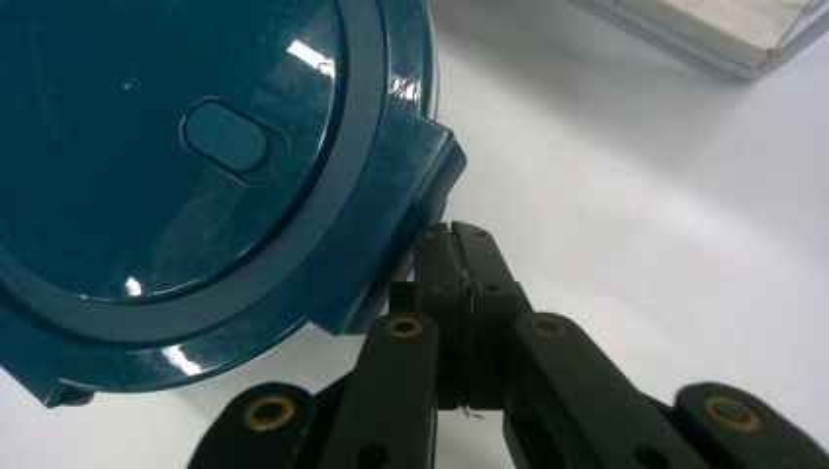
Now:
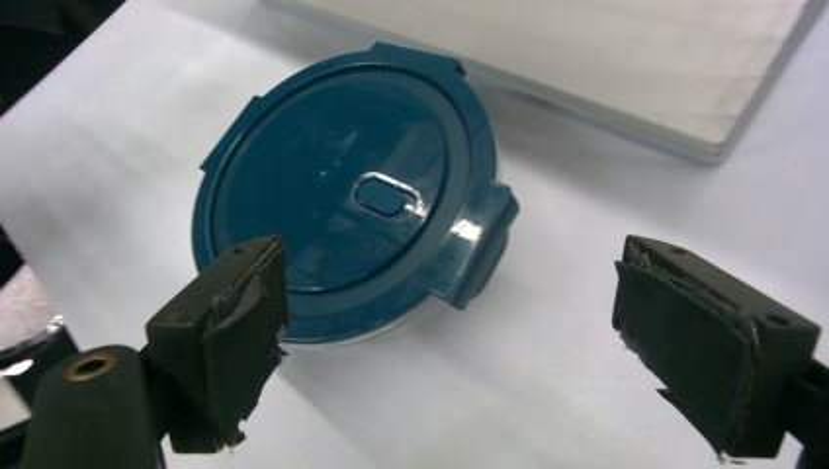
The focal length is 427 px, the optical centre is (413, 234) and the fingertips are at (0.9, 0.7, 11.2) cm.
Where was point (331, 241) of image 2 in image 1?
[148, 214]
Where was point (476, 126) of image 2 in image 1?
[396, 4]
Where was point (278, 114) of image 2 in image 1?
out of view
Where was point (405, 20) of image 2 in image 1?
out of view
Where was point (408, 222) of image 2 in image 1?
[274, 187]
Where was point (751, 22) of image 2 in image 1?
out of view
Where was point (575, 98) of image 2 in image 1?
out of view
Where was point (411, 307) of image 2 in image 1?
[281, 339]
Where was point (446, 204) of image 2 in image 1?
[341, 155]
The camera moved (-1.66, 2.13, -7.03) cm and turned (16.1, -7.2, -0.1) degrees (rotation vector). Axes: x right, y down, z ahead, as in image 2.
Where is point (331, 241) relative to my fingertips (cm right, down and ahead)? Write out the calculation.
Same point in image 1: (148, 214)
Lens distortion: small
Corrected for the turn = (148, 214) rotated by (-16.1, 7.2, 0.1) degrees = (212, 333)
Disparity in x = 212 − 331 = -119 px
Pixels from centre = 212 − 413 = -201 px
Depth = (focal length × move right − pixels from centre × move ahead) ÷ disparity = (427 × (-1.66) − (-201) × (-7.03)) ÷ (-119) = (-708.82 − 1413.03) ÷ (-119) = -2121.85 ÷ (-119) = 17.8 cm
Right of the camera = (x − centre x) × depth ÷ focal length = (331 − 413) × 17.8 ÷ 427 = -3.4 cm
Down from the camera = (y − centre y) × depth ÷ focal length = (241 − 234) × 17.8 ÷ 427 = 0.3 cm
Offset = (right, down, depth) − fingertips = (-3.4, 0.3, 17.8) − (0.9, 0.7, 11.2) = (-4.3, -0.4, 6.6) cm
If I closed now, would that point be between the fingertips? no
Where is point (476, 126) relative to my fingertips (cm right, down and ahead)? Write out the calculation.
Same point in image 1: (396, 4)
Lens distortion: small
Corrected for the turn = (396, 4) rotated by (-16.1, 7.2, 0.1) degrees = (449, 141)
Disparity in x = 449 − 476 = -27 px
Pixels from centre = 449 − 413 = 36 px
Depth = (focal length × move right − pixels from centre × move ahead) ÷ disparity = (427 × (-1.66) − 36 × (-7.03)) ÷ (-27) = (-708.82 − (-253.08)) ÷ (-27) = -455.74 ÷ (-27) = 16.9 cm
Right of the camera = (x − centre x) × depth ÷ focal length = (476 − 413) × 16.9 ÷ 427 = 2.5 cm
Down from the camera = (y − centre y) × depth ÷ focal length = (126 − 234) × 16.9 ÷ 427 = -4.3 cm
Offset = (right, down, depth) − fingertips = (2.5, -4.3, 16.9) − (0.9, 0.7, 11.2) = (1.6, -5.0, 5.7) cm
If I closed now, would that point be between the fingertips? no
